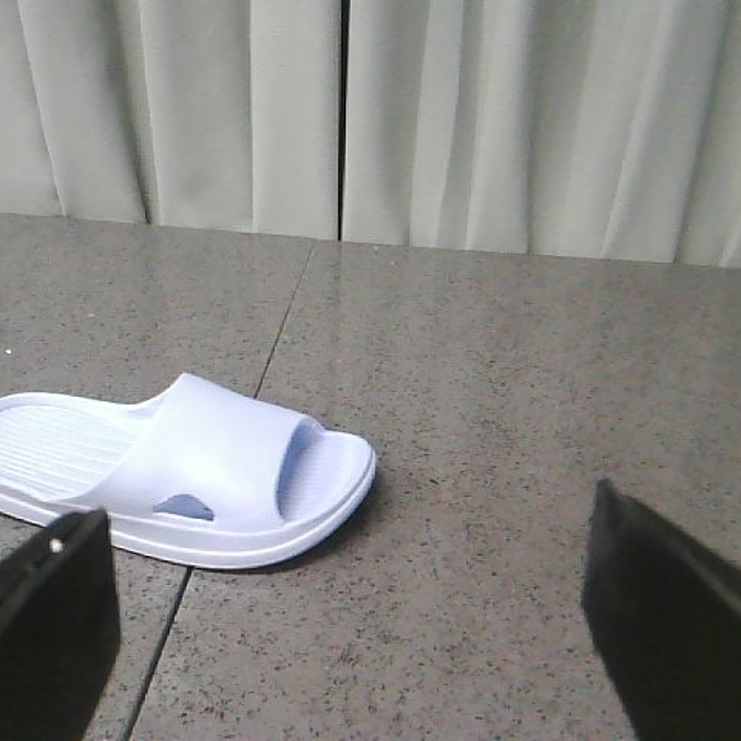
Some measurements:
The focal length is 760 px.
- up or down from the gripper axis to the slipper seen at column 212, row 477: Down.
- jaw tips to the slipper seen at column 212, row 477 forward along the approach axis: 250mm.
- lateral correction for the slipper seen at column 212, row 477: Left.
